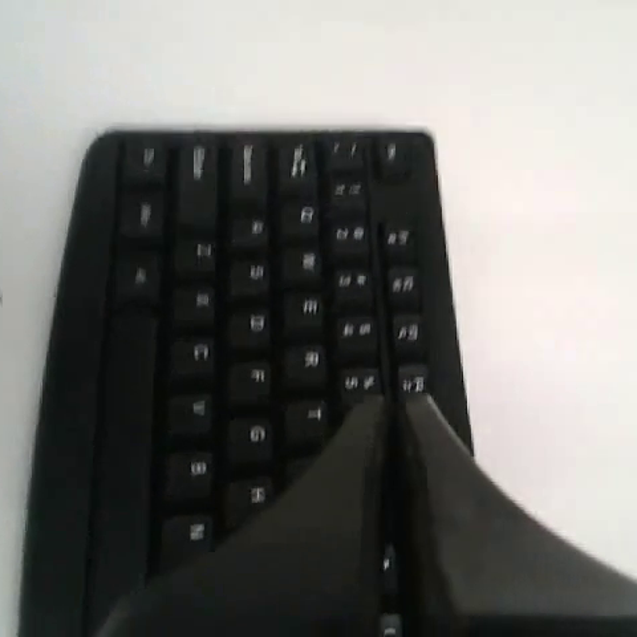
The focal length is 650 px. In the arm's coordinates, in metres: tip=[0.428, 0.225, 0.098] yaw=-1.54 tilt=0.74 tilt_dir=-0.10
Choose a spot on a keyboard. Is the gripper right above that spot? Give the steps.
Keyboard: at (254, 285)
Spot straight below the gripper: (338, 510)
Offset right in the image ≈ -0.036 m
Offset up in the image ≈ 0.075 m
Image right, in the arm's axes = (cos(yaw), sin(yaw)) = (cos(-1.54), sin(-1.54)) = (0.031, -1.000)
Image up, in the arm's axes = (-sin(yaw), cos(yaw)) = (1.000, 0.031)
Move = offset right × image right + offset up × image up = -0.036 × (0.031, -1.000) + 0.075 × (1.000, 0.031) = (0.074, 0.038) m
Target = tip + move = (0.428, 0.225) + (0.074, 0.038) = (0.502, 0.263) m
Length of the move = √(0.074² + 0.038²) = 0.083 m
Lined up (within 0.02 m)? 0.083 ≥ 0.02, so no
